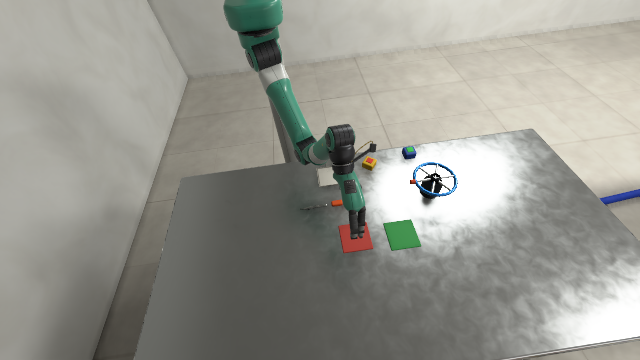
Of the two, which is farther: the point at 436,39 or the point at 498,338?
the point at 436,39

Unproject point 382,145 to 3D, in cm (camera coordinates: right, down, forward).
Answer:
(63.8, -35.2, 259.4)

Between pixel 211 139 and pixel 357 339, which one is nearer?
pixel 357 339

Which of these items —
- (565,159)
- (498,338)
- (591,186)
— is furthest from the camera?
(565,159)

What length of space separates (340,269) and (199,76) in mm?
3641

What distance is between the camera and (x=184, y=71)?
3531 mm

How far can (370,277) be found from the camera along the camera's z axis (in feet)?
3.309

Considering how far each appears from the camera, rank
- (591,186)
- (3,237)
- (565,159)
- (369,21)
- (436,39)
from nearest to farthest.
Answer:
(3,237)
(591,186)
(565,159)
(369,21)
(436,39)

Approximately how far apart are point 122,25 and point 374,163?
9.028 feet

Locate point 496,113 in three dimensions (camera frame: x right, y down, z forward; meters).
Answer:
(1.922, -0.724, 2.766)

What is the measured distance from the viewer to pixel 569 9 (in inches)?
138.75

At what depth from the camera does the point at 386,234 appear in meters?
1.106

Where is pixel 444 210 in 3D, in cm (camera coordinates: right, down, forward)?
(57.1, 14.0, 116.4)

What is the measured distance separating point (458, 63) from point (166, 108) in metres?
3.733

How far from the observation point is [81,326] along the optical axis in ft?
5.236

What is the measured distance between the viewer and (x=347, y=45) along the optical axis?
353.1 cm

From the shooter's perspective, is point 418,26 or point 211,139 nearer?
point 211,139

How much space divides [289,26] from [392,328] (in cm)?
348.3

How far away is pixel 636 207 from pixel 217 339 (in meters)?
3.095

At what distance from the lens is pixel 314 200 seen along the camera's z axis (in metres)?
1.244

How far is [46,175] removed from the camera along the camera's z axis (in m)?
1.515

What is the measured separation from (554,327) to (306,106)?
2771 millimetres

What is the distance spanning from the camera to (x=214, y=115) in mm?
3078
